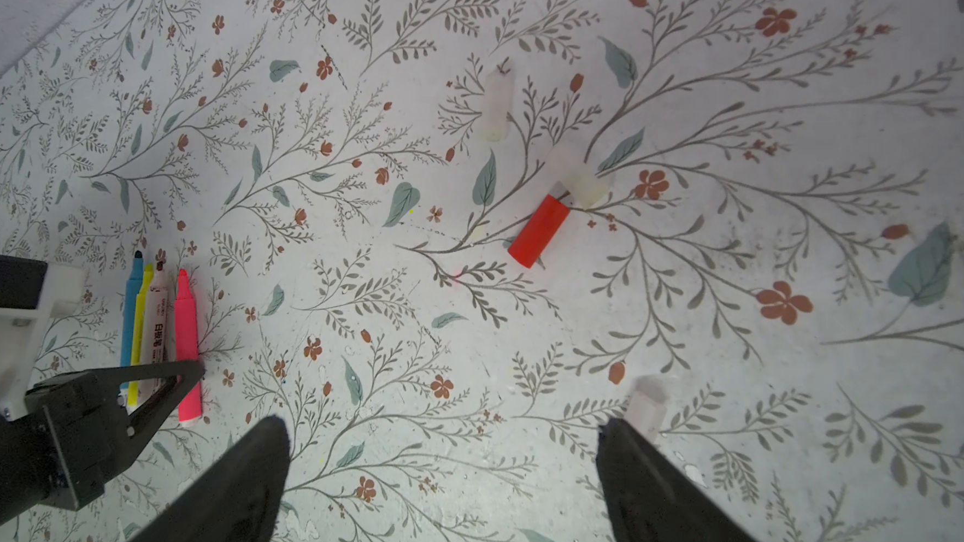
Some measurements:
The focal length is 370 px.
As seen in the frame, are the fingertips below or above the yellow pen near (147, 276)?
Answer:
below
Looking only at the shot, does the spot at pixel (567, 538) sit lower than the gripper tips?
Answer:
yes
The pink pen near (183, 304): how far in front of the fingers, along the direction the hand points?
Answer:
198 mm
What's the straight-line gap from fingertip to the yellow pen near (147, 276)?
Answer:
370 mm
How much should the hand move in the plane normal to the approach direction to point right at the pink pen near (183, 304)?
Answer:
left 224 mm, then down 110 mm
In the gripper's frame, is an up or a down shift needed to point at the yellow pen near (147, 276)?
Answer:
down
